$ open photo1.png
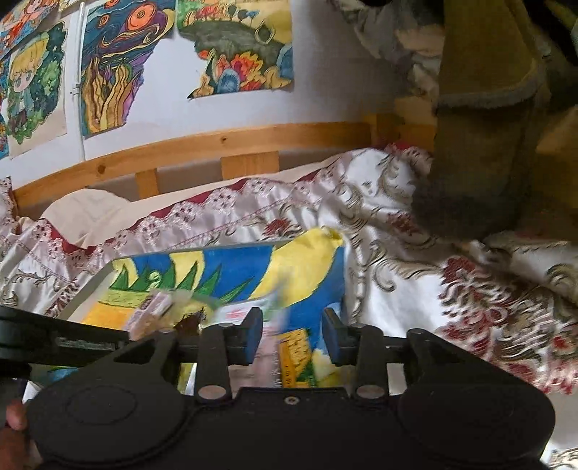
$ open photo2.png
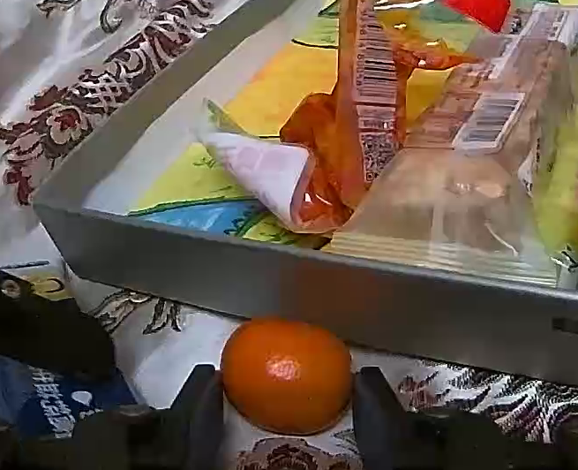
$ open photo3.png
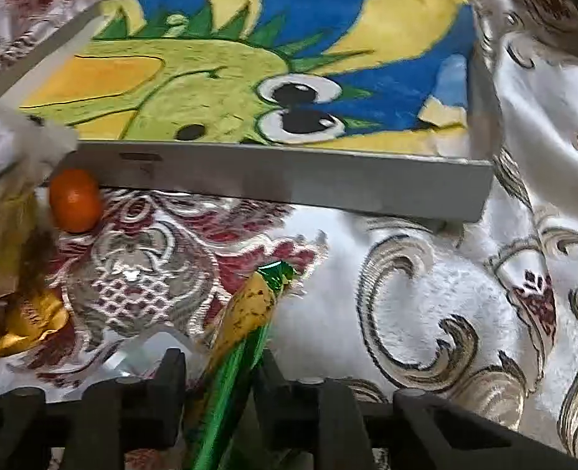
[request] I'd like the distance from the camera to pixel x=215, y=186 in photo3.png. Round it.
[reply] Roughly 0.23 m.
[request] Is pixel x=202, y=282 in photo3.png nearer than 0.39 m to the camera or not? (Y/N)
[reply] Y.
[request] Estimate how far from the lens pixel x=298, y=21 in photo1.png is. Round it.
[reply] Around 0.46 m.
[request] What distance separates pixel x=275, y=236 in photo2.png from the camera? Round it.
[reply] It's about 0.22 m away.
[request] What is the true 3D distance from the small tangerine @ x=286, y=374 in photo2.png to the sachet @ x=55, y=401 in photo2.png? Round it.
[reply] Approximately 0.07 m.
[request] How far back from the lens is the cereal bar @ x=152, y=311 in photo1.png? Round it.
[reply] Its depth is about 0.24 m.
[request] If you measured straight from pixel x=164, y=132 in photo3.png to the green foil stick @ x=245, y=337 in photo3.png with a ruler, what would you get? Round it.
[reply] That's roughly 0.19 m.
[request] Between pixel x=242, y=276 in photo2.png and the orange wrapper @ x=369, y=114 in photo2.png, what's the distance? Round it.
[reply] The distance is about 0.06 m.
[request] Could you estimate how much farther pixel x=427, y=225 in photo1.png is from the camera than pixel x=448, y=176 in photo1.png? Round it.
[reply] About 0.03 m further away.
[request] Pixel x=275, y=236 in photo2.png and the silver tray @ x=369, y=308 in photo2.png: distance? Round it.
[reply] About 0.07 m apart.
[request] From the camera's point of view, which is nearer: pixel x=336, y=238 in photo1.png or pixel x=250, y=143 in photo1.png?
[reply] It looks like pixel x=336, y=238 in photo1.png is nearer.
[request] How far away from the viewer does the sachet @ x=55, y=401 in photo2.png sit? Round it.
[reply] 0.16 m from the camera.
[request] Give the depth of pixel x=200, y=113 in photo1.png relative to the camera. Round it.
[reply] Estimated at 0.52 m.
